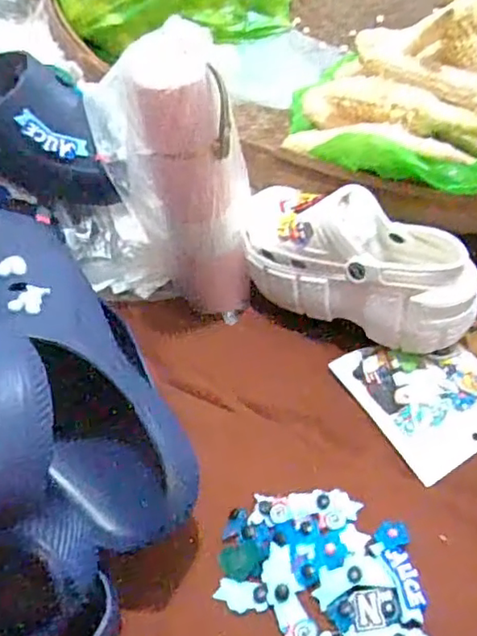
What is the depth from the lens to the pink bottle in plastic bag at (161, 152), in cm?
55.0
